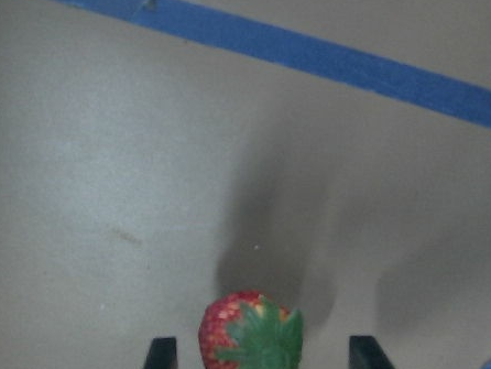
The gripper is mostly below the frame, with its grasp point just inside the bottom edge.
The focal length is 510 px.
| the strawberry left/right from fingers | left: 0.5 cm |
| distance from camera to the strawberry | 14.5 cm |
